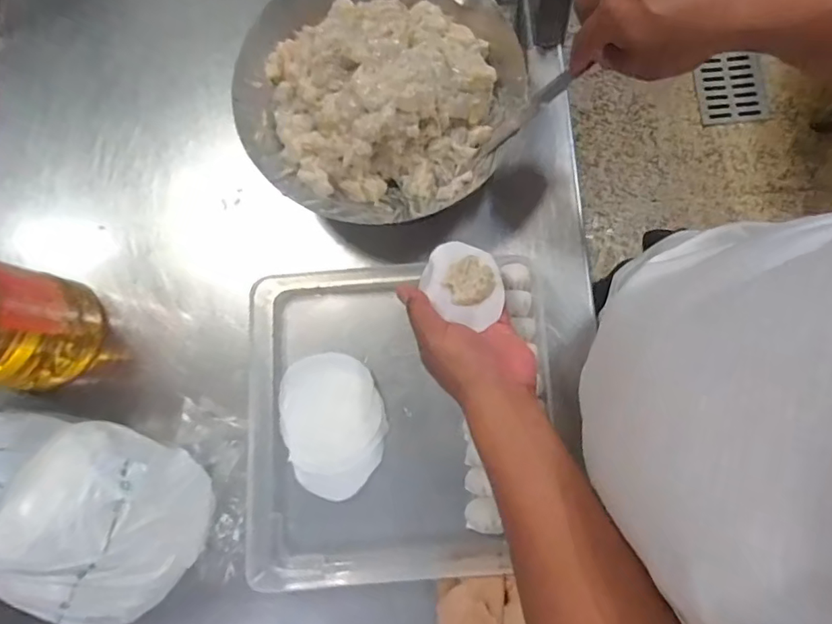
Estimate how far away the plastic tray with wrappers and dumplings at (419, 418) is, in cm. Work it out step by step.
Endpoints: (373, 267), (373, 586)
Real size ≈ 32.4 cm
Size in the image = 586 − 267 = 319 px
Focal length ≈ 520 px
Depth = focal length × real size ÷ size in the image = 520 × 32.4 ÷ 319 = 52.8 cm
